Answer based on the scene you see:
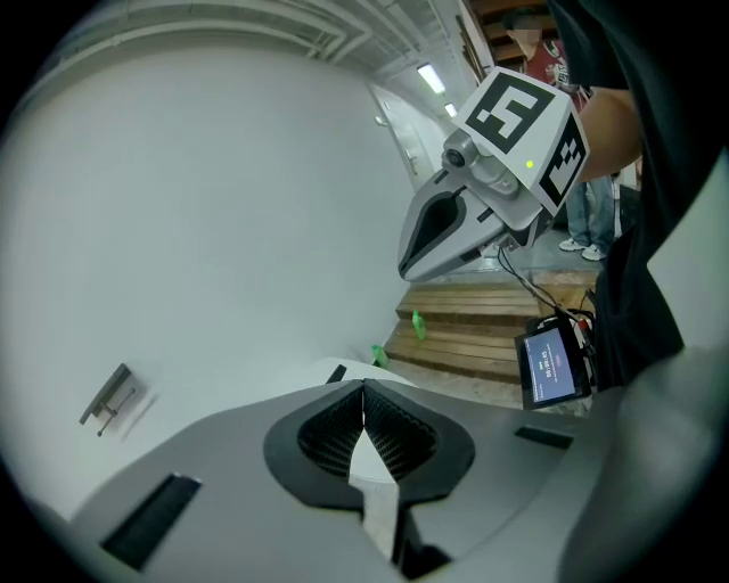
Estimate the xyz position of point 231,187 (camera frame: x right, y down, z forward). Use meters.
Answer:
(-0.568, -0.450, 0.564)

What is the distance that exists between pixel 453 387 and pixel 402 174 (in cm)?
202.3

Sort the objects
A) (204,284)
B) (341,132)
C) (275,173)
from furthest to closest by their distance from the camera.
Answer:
(341,132) → (275,173) → (204,284)

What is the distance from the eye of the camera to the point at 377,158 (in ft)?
4.356

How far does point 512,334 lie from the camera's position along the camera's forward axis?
2.906 feet

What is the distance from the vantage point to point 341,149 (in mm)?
1014

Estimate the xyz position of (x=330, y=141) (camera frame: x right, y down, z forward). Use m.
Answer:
(-0.229, -1.025, 0.944)

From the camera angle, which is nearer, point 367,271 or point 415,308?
point 367,271

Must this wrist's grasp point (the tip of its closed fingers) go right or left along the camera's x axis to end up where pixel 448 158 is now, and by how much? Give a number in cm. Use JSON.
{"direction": "right", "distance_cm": 6.3}

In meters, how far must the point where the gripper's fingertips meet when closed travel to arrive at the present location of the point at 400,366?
1.236

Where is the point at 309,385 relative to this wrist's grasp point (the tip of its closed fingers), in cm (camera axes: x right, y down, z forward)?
(-25.3, 36.0, 58.3)

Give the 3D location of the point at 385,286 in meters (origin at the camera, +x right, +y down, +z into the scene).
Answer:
(0.164, -0.046, 1.347)

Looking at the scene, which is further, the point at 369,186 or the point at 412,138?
the point at 412,138

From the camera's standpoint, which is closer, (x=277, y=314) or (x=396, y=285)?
(x=277, y=314)

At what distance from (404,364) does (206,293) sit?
4.084ft

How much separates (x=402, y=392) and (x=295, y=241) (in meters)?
0.858

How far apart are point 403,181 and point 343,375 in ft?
6.260

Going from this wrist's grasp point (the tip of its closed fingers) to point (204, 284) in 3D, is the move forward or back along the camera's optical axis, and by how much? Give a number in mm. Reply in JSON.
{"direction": "forward", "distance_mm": 403}

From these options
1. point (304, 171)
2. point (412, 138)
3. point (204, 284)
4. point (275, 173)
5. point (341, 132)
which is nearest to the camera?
point (204, 284)

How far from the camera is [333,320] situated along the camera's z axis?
38.05 inches

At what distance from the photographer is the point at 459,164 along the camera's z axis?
11.2 cm

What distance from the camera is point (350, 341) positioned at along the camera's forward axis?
1.058m

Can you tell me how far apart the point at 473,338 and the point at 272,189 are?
1.442 meters

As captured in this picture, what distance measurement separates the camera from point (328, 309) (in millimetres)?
946

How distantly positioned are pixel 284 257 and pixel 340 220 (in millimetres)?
441

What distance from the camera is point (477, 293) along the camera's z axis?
3.855ft

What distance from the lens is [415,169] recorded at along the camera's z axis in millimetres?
1930
